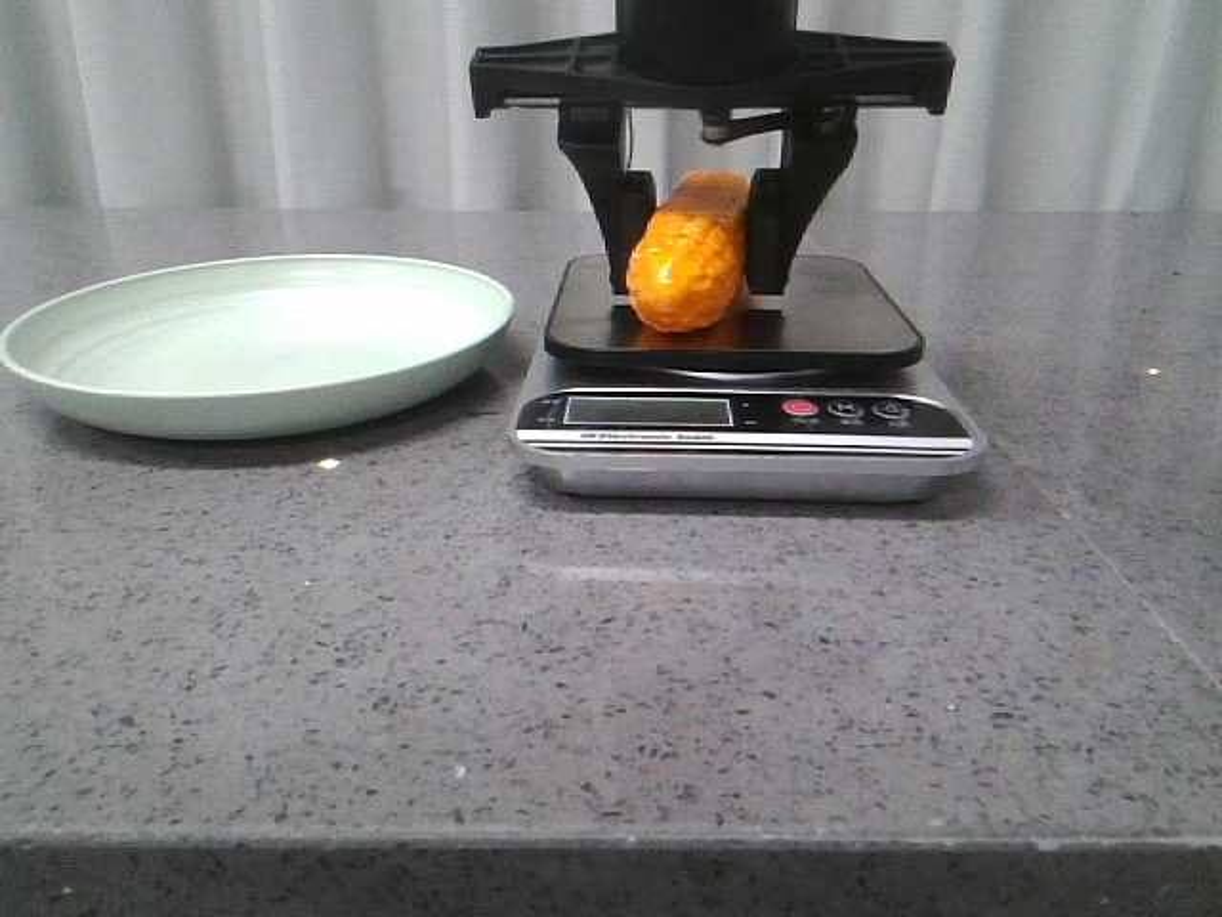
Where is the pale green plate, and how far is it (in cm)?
(157, 354), 42.5 cm
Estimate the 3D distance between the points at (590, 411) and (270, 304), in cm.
23.2
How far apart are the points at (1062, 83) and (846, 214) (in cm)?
20.6
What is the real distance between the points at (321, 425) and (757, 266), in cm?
17.2
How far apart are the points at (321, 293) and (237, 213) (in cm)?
43.5
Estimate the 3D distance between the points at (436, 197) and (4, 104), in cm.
35.0
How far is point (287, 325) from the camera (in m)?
0.465
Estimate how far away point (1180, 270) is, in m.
0.838
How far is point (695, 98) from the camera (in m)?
0.301
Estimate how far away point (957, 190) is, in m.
0.756
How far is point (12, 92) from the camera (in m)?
0.766
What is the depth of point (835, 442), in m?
0.286
